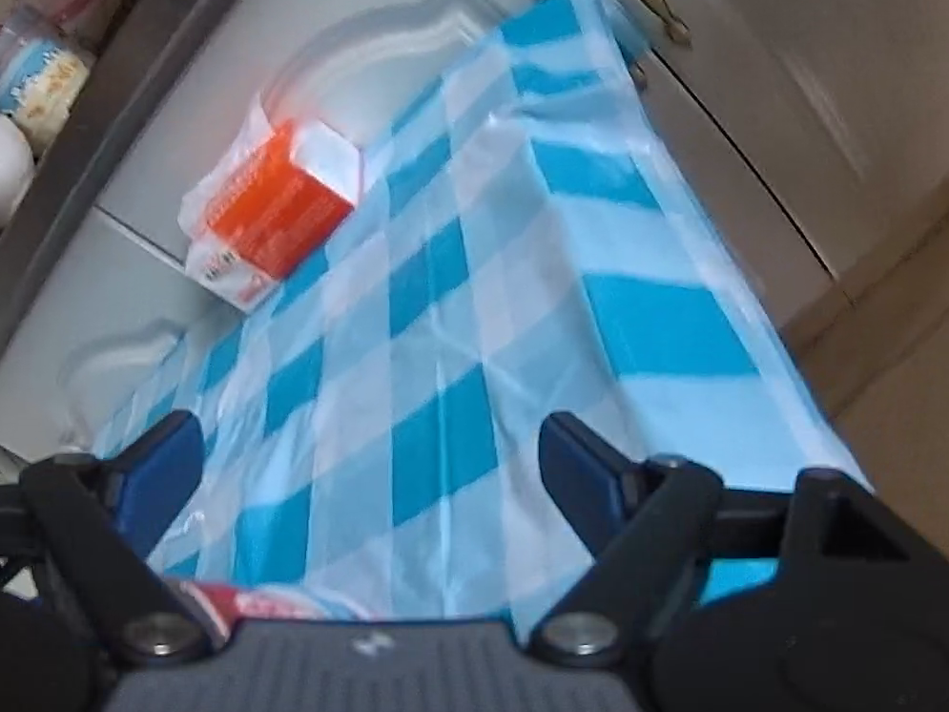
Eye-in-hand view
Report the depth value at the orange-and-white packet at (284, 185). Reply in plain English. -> The distance between the lens and the orange-and-white packet at (284, 185) is 485 mm.
